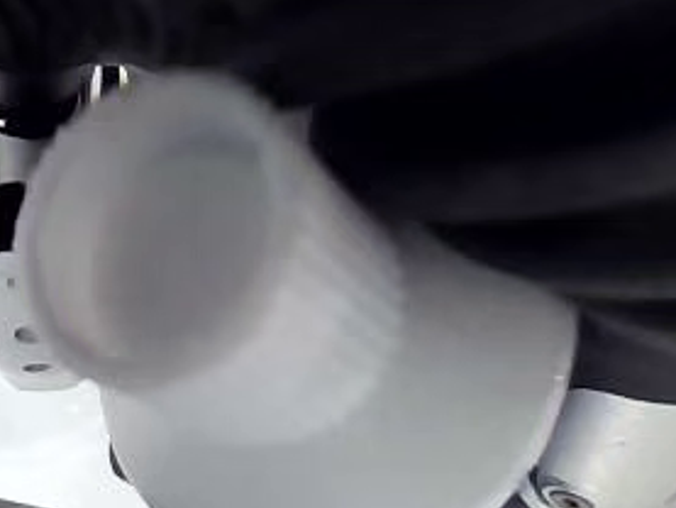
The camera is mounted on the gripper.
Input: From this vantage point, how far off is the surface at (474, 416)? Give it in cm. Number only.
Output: 9.4
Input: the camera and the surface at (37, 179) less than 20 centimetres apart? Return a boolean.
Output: true
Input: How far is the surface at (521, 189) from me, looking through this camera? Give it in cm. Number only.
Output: 7.1
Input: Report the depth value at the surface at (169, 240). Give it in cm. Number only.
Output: 6.6
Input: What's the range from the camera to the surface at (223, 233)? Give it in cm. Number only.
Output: 6.5
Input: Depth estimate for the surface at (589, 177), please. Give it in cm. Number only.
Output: 6.8
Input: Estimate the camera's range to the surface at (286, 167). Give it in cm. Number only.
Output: 7.0
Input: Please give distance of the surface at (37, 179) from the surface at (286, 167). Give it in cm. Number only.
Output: 2.7
